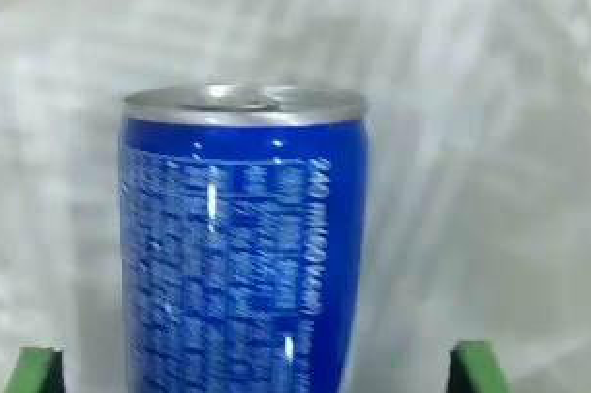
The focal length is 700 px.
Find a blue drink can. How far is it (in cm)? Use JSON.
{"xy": [241, 179], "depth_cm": 12.1}
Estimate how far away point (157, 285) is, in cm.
13.0
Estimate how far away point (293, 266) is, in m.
0.124
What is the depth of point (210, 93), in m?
0.167
